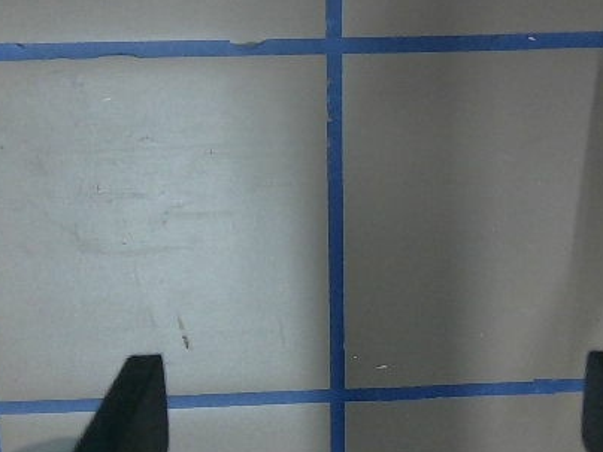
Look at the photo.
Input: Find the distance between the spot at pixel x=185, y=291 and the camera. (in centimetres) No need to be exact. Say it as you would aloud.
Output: Forty-seven centimetres
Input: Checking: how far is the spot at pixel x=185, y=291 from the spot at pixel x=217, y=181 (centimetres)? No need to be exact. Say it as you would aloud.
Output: Eight centimetres
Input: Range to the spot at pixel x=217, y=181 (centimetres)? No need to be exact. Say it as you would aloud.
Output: Forty-five centimetres
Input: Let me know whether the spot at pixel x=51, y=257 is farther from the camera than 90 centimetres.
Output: Nope
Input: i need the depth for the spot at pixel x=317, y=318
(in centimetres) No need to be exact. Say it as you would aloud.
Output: Forty-seven centimetres
